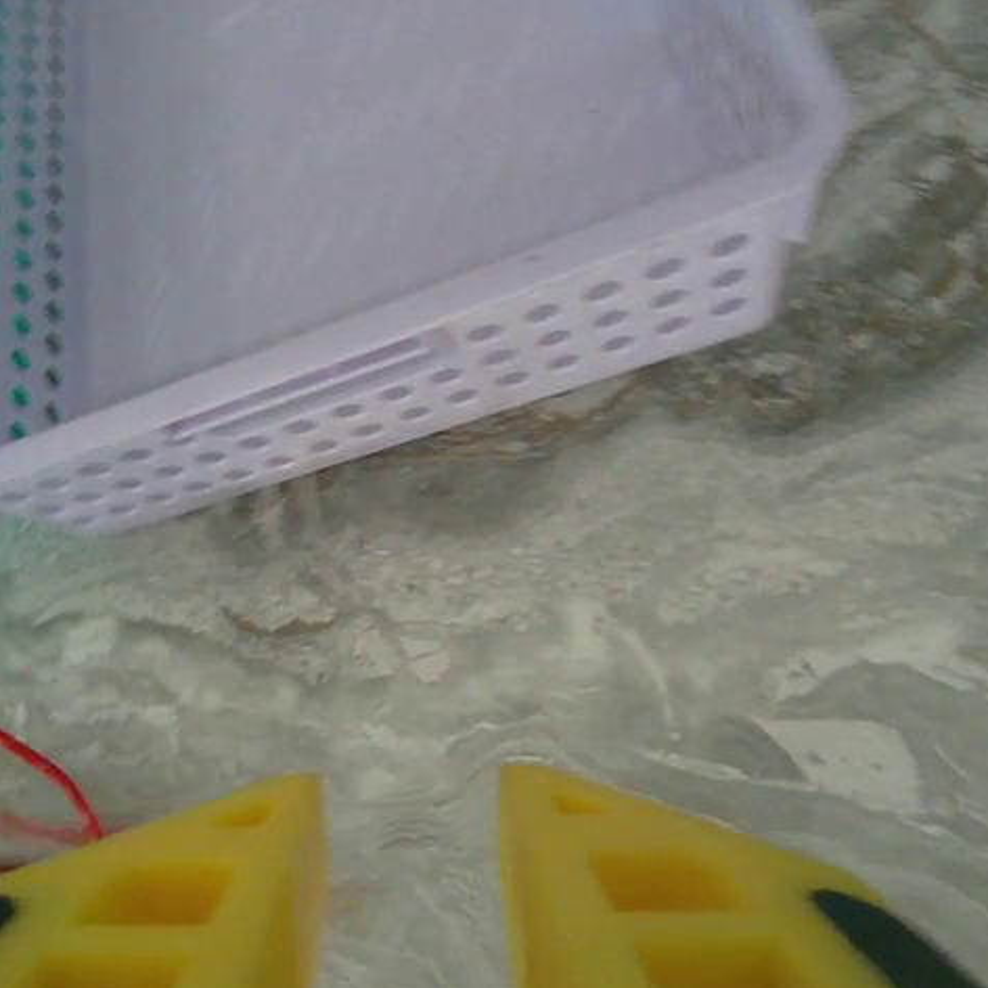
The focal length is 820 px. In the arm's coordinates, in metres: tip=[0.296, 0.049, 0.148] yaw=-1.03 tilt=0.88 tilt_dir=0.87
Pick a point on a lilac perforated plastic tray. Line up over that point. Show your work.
Lilac perforated plastic tray: at (421, 384)
Spot straight below the gripper: (604, 814)
Gap right in the image ≈ -0.029 m
Gap up in the image ≈ 0.107 m
Image right, in the arm's axes = (cos(yaw), sin(yaw)) = (cos(-1.03), sin(-1.03)) = (0.515, -0.857)
Image up, in the arm's axes = (-sin(yaw), cos(yaw)) = (0.857, 0.515)
Move = gap right * image right + gap up * image up = -0.029 * (0.515, -0.857) + 0.107 * (0.857, 0.515) = (0.077, 0.080) m
New position = tip + move = (0.296, 0.049) + (0.077, 0.080) = (0.373, 0.129) m
Length of the move = sqrt(0.077^2 + 0.080^2) = 0.111 m
Lined up before moving (within 0.02 m)? 0.111 >= 0.02, so no
